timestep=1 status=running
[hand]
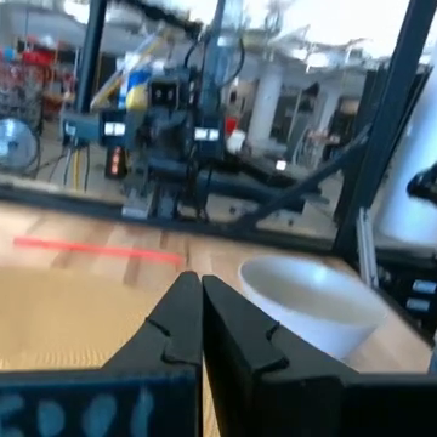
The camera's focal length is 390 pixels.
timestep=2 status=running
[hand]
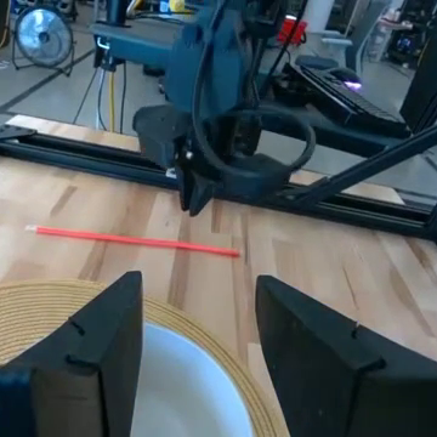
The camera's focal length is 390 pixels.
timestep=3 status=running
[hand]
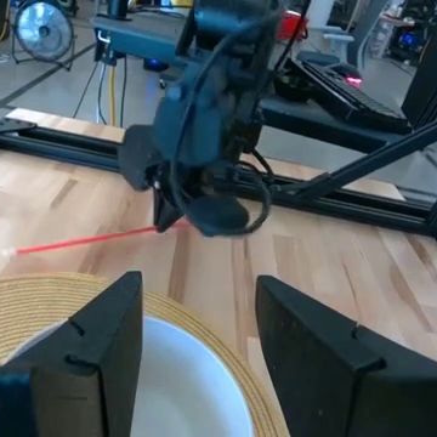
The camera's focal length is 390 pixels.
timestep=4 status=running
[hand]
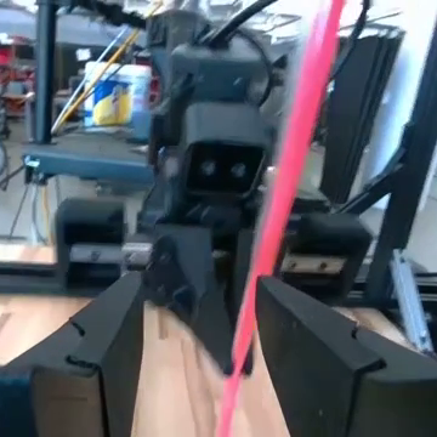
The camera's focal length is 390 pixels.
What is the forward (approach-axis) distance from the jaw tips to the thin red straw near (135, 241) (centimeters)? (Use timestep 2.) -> 36.4 cm
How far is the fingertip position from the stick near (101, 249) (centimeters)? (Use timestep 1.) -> 35.4 cm
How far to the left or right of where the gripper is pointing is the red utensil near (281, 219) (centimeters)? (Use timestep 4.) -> right by 2.6 cm
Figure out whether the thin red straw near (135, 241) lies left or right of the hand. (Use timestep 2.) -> left
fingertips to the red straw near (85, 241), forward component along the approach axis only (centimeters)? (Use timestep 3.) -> 34.1 cm
